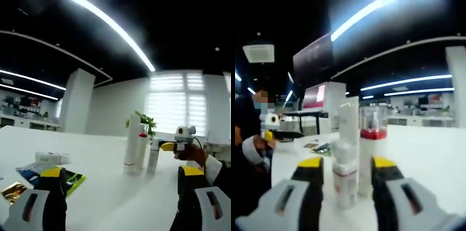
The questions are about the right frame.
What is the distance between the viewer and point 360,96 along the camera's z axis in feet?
17.809

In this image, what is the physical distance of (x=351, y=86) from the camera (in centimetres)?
536.4

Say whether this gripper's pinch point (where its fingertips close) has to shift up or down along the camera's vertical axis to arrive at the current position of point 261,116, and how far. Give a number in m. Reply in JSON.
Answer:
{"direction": "up", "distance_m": 0.047}

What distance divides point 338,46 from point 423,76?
3.827 metres

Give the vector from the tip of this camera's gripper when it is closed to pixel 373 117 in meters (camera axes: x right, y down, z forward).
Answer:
(0.026, -0.050, 0.016)

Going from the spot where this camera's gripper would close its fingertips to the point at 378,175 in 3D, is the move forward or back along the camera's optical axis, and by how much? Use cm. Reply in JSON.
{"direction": "back", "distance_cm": 5.5}

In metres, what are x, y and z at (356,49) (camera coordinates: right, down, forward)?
(0.194, -1.978, 2.549)

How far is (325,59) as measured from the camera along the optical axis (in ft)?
2.389

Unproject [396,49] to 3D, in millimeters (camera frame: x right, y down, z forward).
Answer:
(1306, -1826, 2138)

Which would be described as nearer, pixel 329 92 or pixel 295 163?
pixel 295 163

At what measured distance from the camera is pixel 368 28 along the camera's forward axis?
1.647m

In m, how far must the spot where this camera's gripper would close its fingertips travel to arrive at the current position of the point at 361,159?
0.032

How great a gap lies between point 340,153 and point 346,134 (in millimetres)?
79

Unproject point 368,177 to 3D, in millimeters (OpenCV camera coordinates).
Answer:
(29, 101, 141)

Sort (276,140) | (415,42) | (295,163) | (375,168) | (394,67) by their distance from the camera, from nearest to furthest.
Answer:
(375,168), (295,163), (276,140), (415,42), (394,67)

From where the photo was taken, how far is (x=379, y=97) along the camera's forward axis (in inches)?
207.42

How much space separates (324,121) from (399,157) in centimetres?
210.2

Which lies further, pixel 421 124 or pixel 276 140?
pixel 421 124

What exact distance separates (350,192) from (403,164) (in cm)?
21.7

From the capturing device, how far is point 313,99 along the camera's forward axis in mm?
905

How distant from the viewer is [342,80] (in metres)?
5.220

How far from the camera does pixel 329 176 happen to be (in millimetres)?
215

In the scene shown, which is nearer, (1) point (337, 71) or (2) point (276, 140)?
(2) point (276, 140)

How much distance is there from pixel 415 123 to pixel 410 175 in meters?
2.206

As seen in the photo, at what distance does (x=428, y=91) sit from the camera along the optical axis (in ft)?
13.276

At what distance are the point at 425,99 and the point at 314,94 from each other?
5057 millimetres

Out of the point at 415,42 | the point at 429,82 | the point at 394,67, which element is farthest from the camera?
the point at 429,82
